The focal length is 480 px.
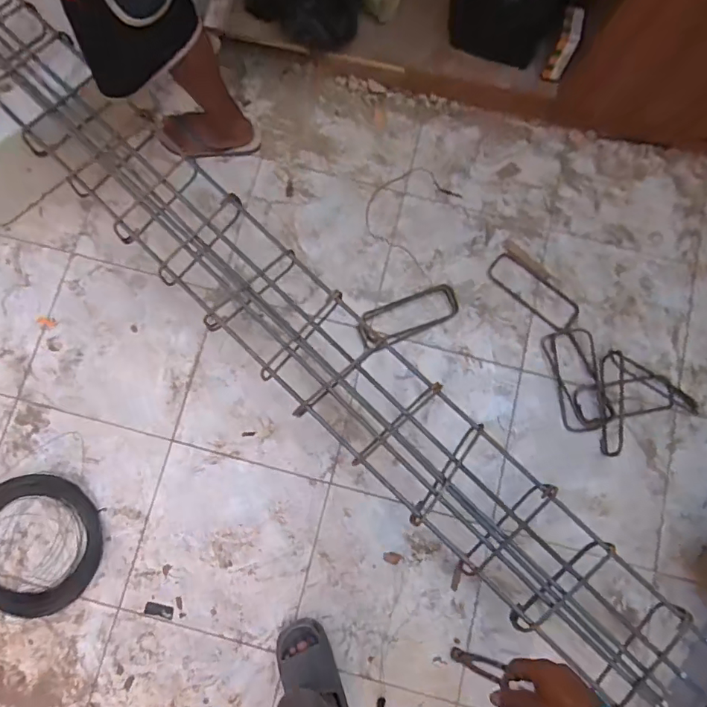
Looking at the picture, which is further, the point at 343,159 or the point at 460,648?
the point at 343,159

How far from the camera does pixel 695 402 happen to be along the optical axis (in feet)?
4.261

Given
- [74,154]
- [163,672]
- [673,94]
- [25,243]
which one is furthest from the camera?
[673,94]

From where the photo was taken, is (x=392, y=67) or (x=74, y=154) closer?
(x=74, y=154)

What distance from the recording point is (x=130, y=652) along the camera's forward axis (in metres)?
0.976

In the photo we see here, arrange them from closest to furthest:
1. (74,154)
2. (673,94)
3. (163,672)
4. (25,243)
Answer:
(163,672) → (74,154) → (25,243) → (673,94)

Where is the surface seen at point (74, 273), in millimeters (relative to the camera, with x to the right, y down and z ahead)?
(-730, -204, 1206)

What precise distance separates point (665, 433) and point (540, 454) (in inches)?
12.51

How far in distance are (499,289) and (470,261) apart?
107mm

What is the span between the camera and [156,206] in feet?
3.583

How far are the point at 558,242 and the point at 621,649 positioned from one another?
977 mm

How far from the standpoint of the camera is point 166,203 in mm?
1103

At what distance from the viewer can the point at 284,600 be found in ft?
3.431

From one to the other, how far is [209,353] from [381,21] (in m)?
1.046

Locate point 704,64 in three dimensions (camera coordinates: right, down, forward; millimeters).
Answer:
(796, -652, 1257)

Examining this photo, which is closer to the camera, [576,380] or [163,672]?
[163,672]

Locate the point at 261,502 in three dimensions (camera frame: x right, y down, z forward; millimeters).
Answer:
(-226, 363, 1099)

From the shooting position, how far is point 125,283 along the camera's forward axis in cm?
121.6

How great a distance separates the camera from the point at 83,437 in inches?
42.87

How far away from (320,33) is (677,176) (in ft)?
3.449

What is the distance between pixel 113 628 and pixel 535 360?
1.208 m

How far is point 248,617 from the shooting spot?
3.360 feet

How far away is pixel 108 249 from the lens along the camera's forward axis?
1236mm
